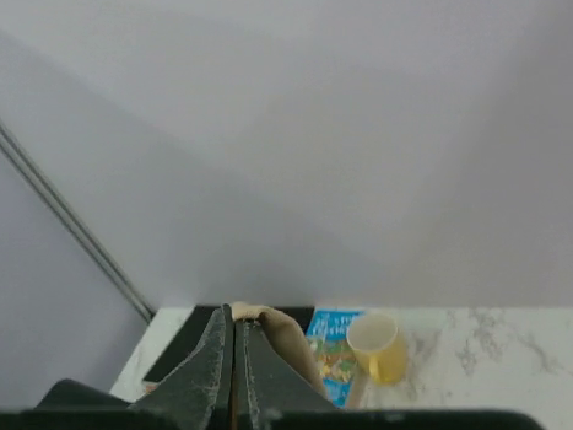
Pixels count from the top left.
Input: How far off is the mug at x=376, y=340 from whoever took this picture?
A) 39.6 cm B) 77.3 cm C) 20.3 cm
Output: B
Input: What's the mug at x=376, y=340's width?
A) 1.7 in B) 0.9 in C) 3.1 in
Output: C
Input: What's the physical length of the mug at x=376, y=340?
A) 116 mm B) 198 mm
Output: A
